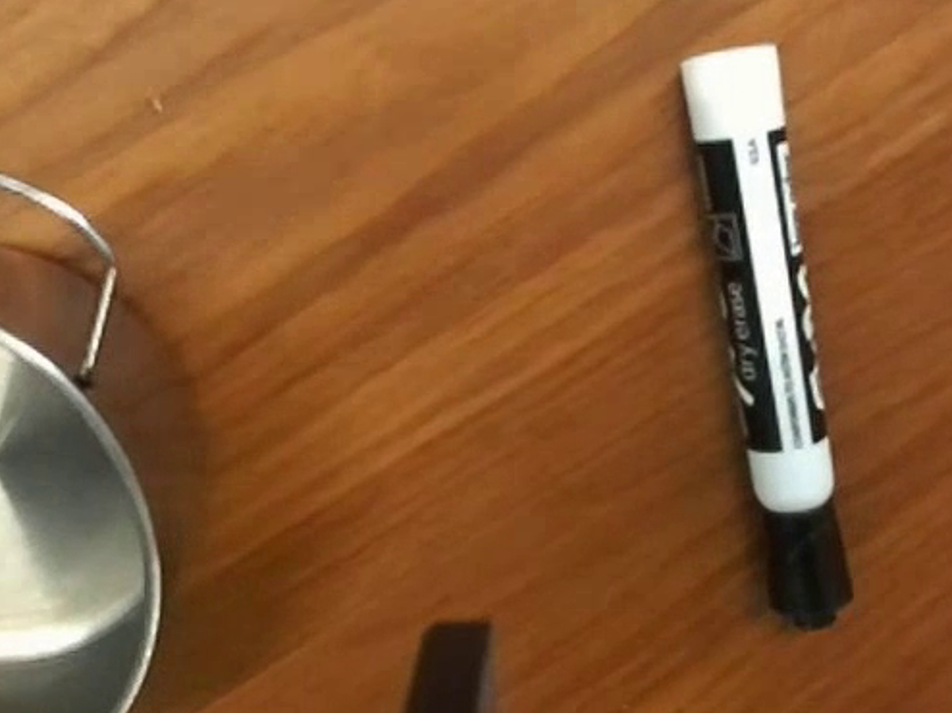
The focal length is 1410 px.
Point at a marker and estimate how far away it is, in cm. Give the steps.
Pixel: (727, 79)
Edges: (727, 51), (807, 628)
Size in the image = sqrt((807 - 727)^2 + (628 - 51)^2) = 583 px
Physical size ≈ 12.3 cm
Distance = focal length * physical size / size in the image = 1410 * 12.3 / 583 = 29.7 cm
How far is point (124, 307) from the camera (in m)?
0.287
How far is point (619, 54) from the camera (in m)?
0.282
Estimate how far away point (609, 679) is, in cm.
32.3
